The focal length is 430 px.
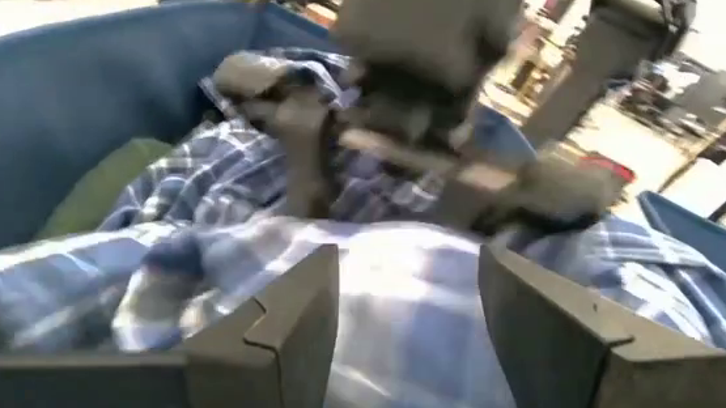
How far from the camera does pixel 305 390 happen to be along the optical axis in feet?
0.251

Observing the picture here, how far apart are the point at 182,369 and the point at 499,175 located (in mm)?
161

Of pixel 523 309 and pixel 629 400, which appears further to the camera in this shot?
pixel 523 309

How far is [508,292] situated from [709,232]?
45.7 centimetres

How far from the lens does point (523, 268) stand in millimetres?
90

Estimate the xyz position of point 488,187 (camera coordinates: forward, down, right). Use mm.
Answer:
(174, -7, 52)

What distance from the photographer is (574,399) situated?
0.220ft

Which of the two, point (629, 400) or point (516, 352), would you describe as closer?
point (629, 400)

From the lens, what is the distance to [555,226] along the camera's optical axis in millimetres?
169

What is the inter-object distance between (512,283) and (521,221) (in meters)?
0.091

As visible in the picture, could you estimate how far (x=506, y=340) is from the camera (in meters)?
0.090

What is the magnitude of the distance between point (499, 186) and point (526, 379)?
103 mm

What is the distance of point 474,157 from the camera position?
184 millimetres

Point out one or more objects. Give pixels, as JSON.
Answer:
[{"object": "shirt", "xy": [215, 275]}, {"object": "dark green garment", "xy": [102, 183]}]

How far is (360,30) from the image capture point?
6.39 inches

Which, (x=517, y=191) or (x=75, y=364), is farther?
(x=517, y=191)

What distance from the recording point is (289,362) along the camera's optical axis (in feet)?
0.215

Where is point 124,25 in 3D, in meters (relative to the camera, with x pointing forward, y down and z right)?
(0.246, -0.103, -0.138)
